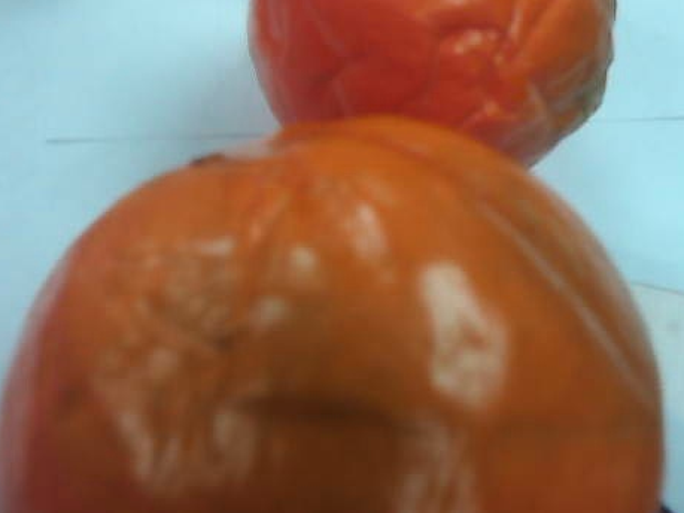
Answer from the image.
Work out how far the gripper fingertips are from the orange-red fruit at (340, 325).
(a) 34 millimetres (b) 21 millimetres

(a) 34 millimetres

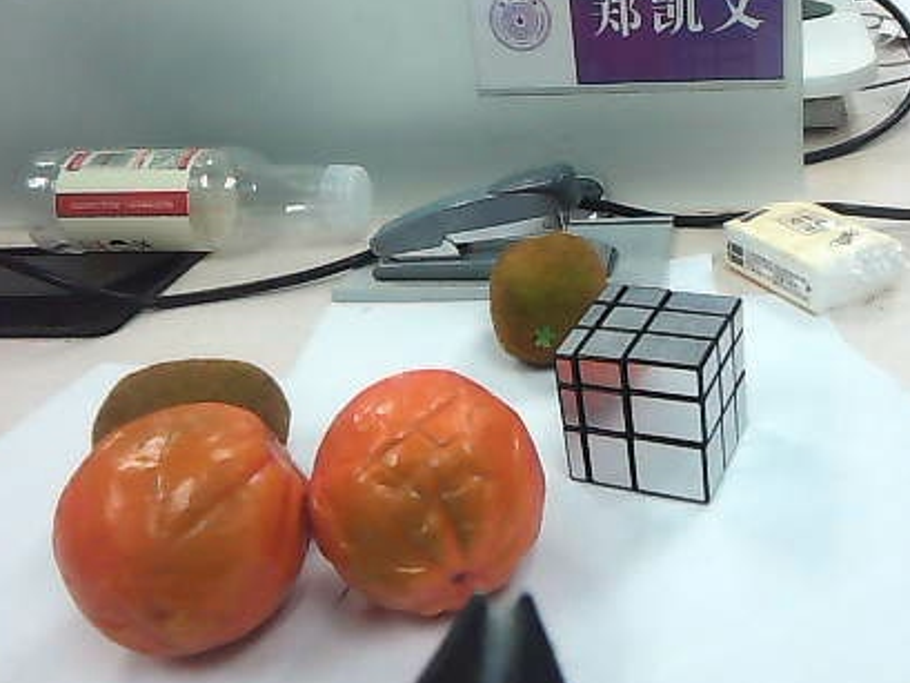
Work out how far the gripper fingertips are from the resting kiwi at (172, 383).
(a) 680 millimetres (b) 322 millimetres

(b) 322 millimetres

